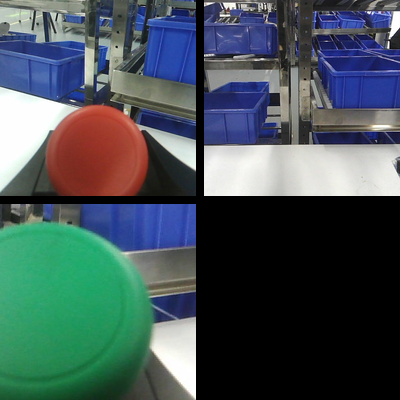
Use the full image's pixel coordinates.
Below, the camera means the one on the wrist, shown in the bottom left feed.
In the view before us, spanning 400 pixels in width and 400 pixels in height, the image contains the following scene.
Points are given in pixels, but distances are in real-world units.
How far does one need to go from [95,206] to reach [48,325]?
0.831 meters

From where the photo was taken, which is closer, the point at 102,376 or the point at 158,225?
the point at 102,376

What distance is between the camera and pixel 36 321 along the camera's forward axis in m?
0.070

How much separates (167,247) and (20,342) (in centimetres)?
70.8

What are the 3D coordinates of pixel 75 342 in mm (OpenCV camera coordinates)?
(-4, 8, 69)

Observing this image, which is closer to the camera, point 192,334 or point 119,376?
point 119,376

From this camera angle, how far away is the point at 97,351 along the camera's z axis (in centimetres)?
6.9

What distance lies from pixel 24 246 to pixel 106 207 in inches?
30.11

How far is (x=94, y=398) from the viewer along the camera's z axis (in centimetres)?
6.8

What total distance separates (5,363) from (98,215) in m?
0.824

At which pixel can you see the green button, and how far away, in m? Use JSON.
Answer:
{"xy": [39, 325], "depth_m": 0.069}

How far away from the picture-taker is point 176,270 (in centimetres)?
76.3

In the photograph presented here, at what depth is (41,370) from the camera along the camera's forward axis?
6.6cm

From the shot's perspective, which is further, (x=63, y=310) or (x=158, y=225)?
(x=158, y=225)

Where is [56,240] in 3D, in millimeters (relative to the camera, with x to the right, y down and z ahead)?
(-9, -14, 79)

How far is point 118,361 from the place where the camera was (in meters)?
0.069

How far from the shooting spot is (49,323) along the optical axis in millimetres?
70

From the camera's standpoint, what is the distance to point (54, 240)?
79 mm
